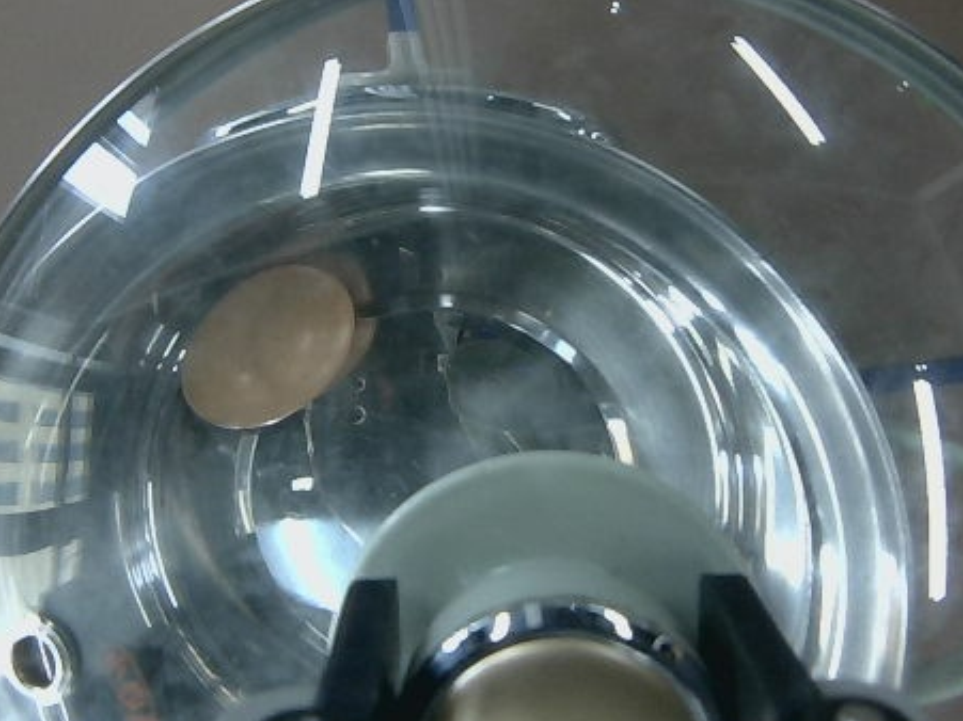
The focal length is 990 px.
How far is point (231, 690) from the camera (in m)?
0.249
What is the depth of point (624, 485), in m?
0.157
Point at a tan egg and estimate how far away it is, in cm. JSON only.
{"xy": [270, 344], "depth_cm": 26.4}
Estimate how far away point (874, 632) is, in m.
0.242
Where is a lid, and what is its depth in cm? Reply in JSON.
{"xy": [641, 203], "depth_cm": 24.2}
